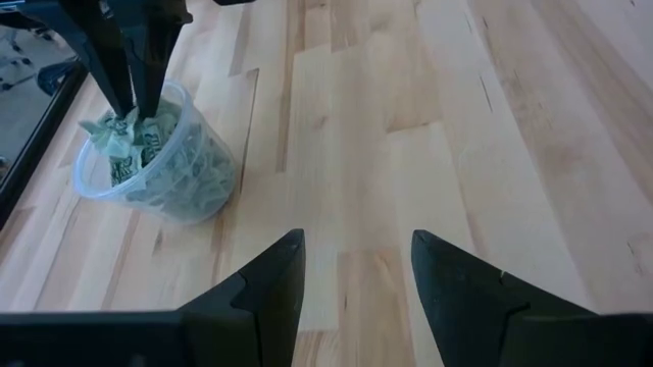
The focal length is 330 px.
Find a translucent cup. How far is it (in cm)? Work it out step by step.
Position in the image: (185, 193)
Edges: (117, 201), (212, 131)
Size in the image = √((212 - 117)² + (201 - 131)²) = 118 px
Actual size ≈ 8.6 cm
Depth = focal length × actual size / size in the image = 330 × 8.6 / 118 = 24.1 cm
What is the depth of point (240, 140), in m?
0.32
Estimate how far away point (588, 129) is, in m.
0.20
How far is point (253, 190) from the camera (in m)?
0.28
